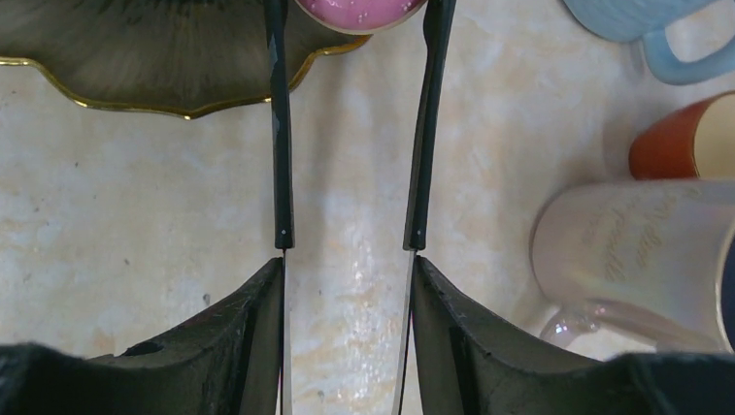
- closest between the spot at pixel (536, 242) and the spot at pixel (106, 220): the spot at pixel (106, 220)
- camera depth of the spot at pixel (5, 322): 20.0cm
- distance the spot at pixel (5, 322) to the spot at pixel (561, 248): 29.0cm
